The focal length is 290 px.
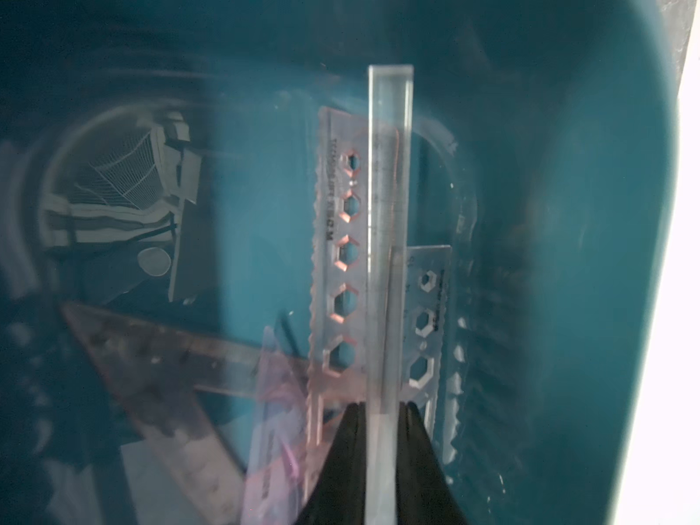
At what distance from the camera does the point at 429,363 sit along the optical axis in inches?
4.72

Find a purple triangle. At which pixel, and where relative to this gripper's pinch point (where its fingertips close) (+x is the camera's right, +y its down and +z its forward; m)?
(273,409), offset (-0.034, -0.003, 0.007)

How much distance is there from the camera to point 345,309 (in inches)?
4.15

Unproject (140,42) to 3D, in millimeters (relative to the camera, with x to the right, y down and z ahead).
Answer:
(-47, -47, 71)

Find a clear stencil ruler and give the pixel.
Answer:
[428, 318]

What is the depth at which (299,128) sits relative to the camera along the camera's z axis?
8.9 cm

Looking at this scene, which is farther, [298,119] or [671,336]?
[671,336]

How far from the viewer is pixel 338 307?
105 mm

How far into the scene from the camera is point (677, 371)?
20.5 centimetres

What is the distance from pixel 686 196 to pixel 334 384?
0.887 ft

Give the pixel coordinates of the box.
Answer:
(592,182)

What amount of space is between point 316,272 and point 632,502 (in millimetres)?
331

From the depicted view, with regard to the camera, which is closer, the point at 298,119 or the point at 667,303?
the point at 298,119

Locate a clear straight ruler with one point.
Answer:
[389,228]

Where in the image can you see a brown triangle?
[159,355]

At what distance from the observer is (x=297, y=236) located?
0.097 metres

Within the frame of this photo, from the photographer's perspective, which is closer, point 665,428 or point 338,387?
point 338,387

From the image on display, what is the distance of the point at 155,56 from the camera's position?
0.239ft

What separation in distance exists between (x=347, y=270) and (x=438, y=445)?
85 mm

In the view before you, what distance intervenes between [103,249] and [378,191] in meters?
0.078

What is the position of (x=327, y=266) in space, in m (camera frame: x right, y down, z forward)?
(-0.007, 0.001, 0.101)

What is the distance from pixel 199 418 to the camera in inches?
3.76
